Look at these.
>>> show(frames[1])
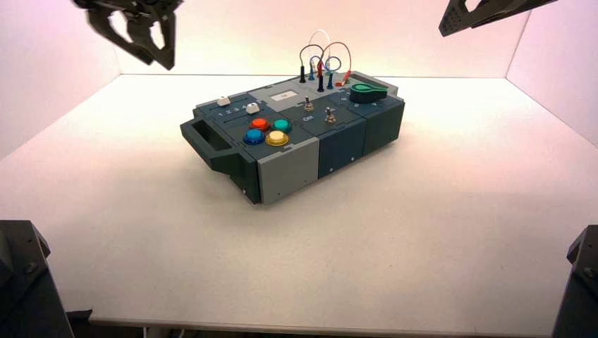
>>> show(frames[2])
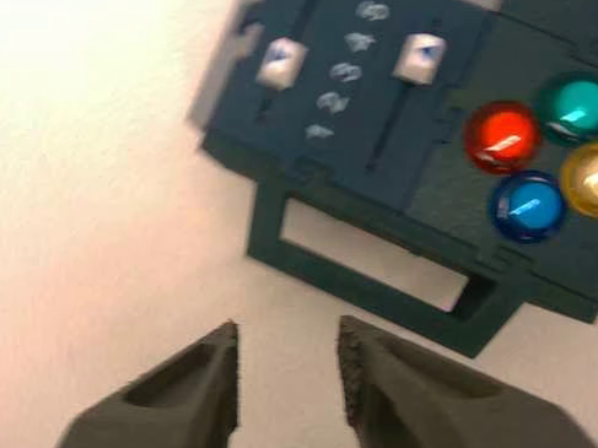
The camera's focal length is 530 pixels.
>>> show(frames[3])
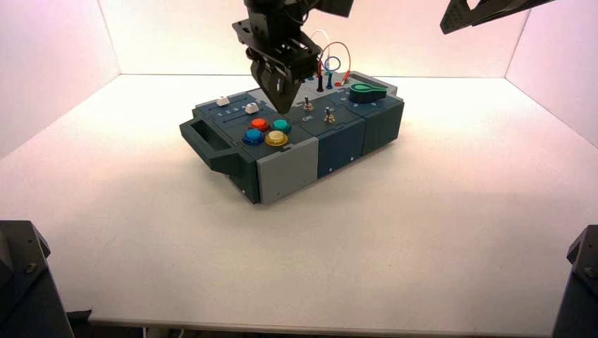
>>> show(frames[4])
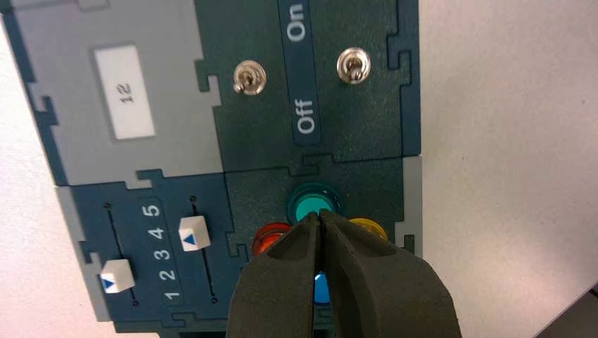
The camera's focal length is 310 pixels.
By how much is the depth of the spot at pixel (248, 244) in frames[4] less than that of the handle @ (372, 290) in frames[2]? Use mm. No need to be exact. 65
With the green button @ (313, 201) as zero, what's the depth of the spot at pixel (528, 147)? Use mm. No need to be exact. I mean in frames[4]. 75
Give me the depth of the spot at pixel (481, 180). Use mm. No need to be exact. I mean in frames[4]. 252
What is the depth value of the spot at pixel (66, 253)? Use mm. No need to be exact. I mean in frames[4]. 306
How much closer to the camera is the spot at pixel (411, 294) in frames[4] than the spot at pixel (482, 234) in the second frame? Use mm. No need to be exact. 180
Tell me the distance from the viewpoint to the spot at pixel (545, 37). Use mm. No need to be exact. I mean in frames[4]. 221
